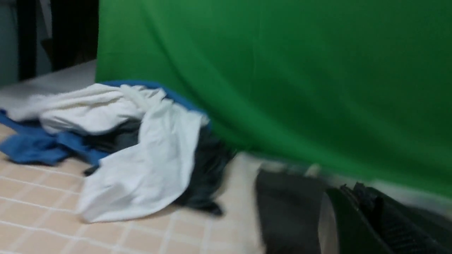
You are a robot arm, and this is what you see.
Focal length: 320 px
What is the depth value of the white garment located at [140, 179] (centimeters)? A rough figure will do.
44
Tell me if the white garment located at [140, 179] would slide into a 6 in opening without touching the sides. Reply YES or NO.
YES
